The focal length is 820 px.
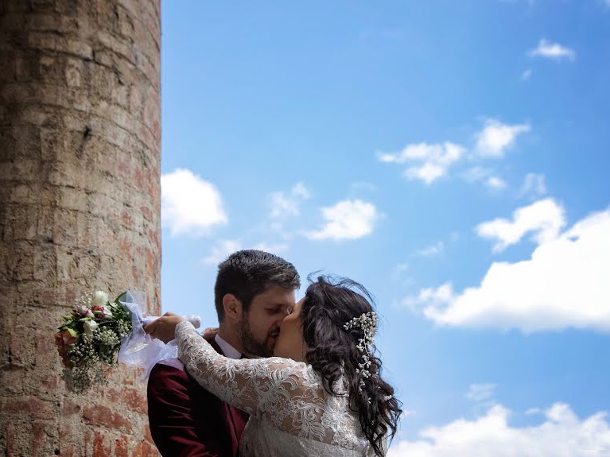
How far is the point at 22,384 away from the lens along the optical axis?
15.9ft

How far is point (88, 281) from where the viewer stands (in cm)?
514

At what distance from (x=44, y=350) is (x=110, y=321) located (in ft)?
4.29

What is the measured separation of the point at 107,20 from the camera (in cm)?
585

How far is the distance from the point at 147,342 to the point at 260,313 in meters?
0.55

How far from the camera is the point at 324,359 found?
3063 mm

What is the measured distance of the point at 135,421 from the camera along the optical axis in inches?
201

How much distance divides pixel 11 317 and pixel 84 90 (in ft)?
5.34

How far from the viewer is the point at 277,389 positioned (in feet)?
9.66

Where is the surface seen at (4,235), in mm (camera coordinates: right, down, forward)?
(-1902, 45, 5149)

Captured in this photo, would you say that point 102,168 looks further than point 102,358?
Yes

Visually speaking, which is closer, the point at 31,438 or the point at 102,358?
the point at 102,358

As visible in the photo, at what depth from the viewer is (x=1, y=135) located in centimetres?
538

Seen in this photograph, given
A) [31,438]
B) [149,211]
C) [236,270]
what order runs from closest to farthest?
1. [236,270]
2. [31,438]
3. [149,211]

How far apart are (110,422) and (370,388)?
241 centimetres

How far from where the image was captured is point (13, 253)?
16.7 ft

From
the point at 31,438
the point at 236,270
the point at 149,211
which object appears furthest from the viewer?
the point at 149,211

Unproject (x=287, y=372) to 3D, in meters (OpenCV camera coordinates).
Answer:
(-0.06, 0.53, 2.98)

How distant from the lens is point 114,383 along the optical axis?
5.05 meters

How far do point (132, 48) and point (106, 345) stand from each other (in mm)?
2915

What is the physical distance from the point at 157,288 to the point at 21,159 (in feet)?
4.21

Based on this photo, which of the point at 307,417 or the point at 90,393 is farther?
the point at 90,393

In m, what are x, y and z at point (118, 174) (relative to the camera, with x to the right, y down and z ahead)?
(-1.27, -0.37, 5.55)
